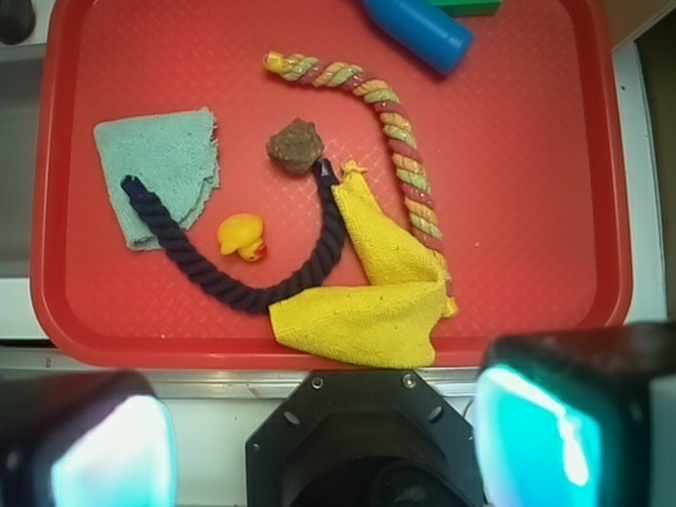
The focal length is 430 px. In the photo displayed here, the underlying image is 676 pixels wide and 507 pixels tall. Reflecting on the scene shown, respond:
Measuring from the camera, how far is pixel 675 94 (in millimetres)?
280

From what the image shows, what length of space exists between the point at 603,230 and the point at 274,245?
0.230 m

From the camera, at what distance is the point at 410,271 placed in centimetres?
26.4

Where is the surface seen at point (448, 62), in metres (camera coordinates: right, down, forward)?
(0.075, -0.129, 0.285)

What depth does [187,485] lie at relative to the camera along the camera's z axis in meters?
0.284

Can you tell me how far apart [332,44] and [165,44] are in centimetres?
12.2

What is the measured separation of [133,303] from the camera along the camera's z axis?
286 millimetres

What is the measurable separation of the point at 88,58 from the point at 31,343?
8.38 inches

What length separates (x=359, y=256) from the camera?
27.8 centimetres

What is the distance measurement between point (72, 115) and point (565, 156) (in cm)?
35.7

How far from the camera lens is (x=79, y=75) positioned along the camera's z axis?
296mm

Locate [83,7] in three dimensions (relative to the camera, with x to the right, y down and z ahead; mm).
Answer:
(-192, -186, 298)

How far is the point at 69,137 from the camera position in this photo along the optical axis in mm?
292

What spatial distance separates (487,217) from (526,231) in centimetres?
3.0

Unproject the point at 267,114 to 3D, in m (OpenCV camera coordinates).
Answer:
(-0.049, -0.098, 0.297)

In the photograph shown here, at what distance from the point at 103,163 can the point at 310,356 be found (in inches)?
7.66

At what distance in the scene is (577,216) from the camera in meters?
0.299

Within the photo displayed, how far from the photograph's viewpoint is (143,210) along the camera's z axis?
27.9 cm
